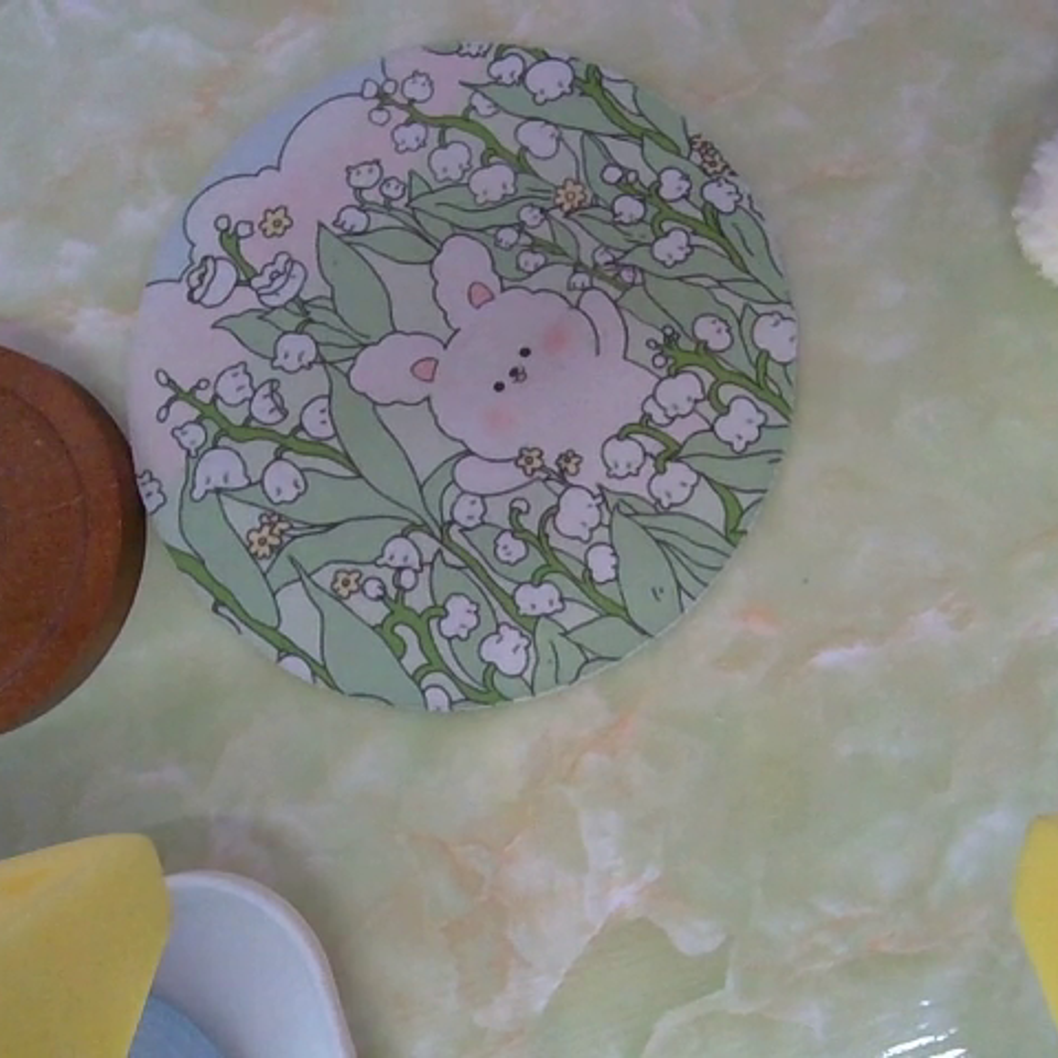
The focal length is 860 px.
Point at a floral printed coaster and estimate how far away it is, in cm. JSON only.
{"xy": [466, 358], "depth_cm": 22.7}
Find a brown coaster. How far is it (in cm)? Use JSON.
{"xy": [1, 497], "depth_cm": 22.6}
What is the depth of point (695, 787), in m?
0.21
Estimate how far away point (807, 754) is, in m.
0.21
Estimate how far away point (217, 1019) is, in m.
0.21
